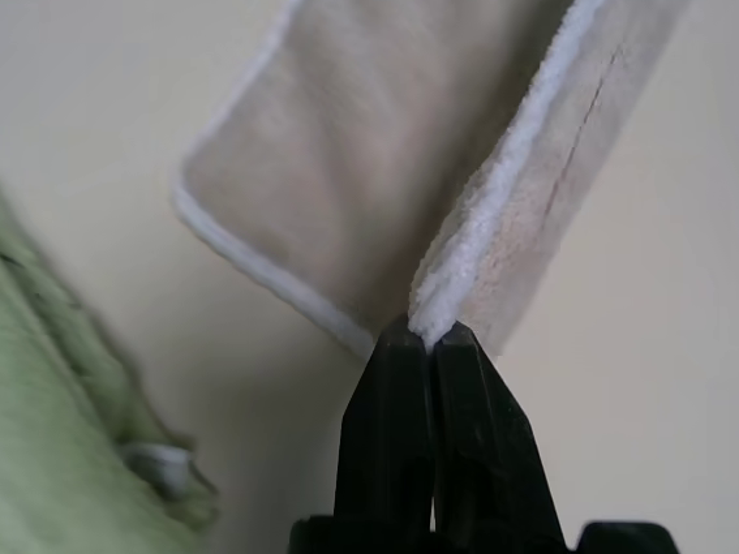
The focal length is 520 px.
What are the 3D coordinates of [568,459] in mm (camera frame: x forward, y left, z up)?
(192, -75, -69)

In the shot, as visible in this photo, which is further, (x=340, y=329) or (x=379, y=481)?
(x=340, y=329)

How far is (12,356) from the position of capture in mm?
148

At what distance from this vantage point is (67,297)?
0.626 ft

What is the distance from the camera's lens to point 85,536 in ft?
0.47

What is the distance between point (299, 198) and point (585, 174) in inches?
4.75

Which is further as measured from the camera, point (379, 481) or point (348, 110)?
point (348, 110)

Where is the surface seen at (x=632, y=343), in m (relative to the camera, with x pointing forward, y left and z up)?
(0.203, -0.105, -0.027)

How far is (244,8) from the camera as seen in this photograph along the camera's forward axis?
0.774 feet

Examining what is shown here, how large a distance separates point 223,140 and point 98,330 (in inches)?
3.62

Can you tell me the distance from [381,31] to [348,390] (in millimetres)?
159

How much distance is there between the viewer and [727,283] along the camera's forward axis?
21.0 cm

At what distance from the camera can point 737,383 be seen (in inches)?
7.87

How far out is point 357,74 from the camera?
0.23m

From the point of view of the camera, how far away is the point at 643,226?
215 millimetres

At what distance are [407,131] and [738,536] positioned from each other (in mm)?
200

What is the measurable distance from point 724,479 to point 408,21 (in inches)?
8.99

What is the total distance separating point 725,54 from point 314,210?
20.6cm

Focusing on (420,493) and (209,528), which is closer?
(420,493)

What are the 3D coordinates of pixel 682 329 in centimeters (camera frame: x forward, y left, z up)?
(20.5, -12.6, -2.1)

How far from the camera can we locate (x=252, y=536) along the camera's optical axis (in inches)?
7.13
